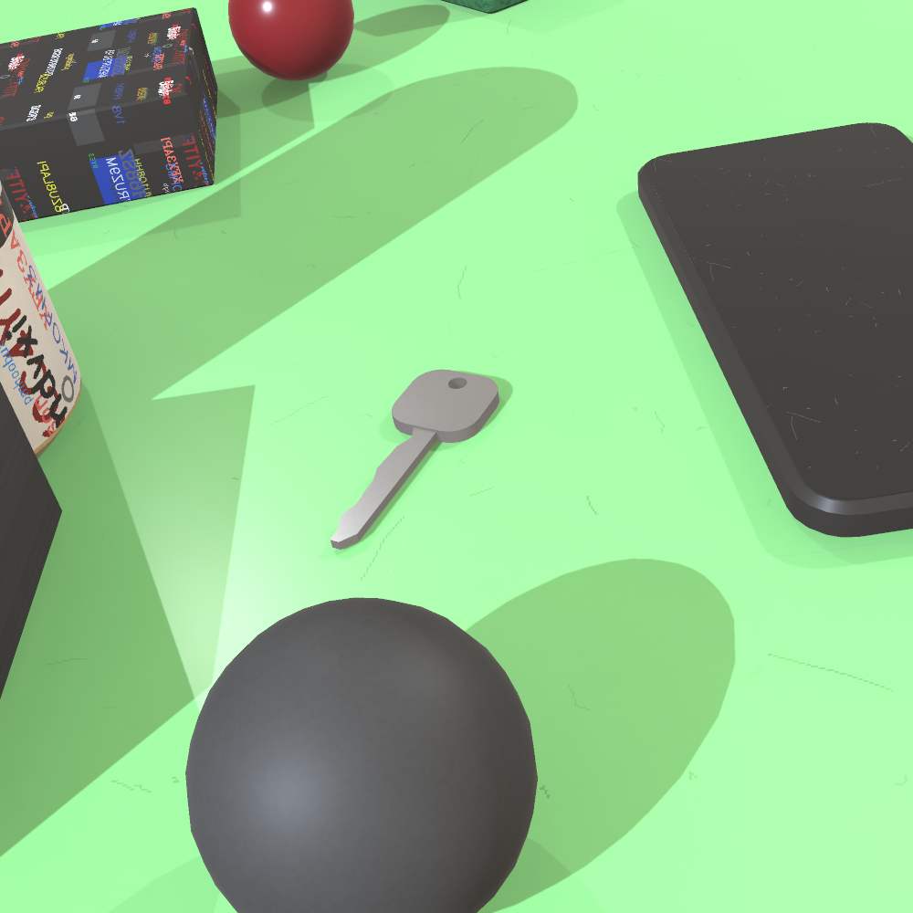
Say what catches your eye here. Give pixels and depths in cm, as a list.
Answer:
- phone (806,307): 22.7 cm
- ball (362,766): 11.8 cm

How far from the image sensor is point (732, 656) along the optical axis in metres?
0.171

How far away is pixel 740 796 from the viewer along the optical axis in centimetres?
15.2

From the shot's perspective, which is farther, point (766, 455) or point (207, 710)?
point (766, 455)

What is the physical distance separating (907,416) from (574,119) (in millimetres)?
174

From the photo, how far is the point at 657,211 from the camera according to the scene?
26.9 cm

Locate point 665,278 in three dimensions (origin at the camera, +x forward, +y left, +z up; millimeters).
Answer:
(259, -48, 41)

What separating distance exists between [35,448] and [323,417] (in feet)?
0.196

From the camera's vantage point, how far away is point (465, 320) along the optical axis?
0.840 ft

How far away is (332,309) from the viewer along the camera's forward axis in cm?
26.8

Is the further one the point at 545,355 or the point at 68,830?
the point at 545,355

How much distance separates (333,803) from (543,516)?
3.66 inches

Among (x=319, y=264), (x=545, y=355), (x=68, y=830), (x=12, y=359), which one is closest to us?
(x=68, y=830)

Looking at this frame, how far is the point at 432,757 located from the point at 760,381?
11.8cm

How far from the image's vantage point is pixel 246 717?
0.123 metres

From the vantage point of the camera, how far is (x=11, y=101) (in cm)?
32.9

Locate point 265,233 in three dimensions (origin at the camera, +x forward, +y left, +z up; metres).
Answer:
(0.304, 0.052, 0.061)

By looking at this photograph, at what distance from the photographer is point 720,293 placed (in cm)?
23.5
